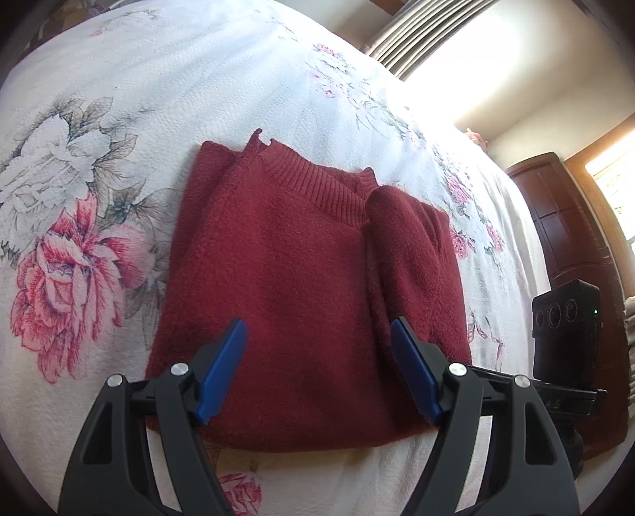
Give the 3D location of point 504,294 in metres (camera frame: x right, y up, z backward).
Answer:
(0.473, -0.086, -0.486)

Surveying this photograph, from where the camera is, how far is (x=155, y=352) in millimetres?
97

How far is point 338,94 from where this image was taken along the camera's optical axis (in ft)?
1.46

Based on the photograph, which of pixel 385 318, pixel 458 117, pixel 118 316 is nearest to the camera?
pixel 118 316

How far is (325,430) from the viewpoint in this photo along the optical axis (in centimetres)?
13.5

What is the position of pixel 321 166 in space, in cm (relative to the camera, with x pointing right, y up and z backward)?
(0.3, 11.7, -28.6)

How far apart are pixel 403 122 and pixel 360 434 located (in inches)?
28.67

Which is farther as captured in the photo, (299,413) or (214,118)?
(214,118)

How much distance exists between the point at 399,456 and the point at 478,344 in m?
0.27

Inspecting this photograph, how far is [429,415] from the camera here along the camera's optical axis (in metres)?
0.06

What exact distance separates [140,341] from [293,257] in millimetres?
130

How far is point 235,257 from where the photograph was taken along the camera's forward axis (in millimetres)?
162

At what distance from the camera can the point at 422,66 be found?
1057 millimetres

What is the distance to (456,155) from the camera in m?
0.78

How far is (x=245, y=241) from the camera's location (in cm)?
17.4

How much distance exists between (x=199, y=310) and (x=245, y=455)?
0.343 ft

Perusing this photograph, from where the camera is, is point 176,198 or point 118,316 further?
point 176,198

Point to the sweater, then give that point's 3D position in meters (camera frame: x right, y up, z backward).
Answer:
[294, 294], at (-0.018, -0.024, -0.177)
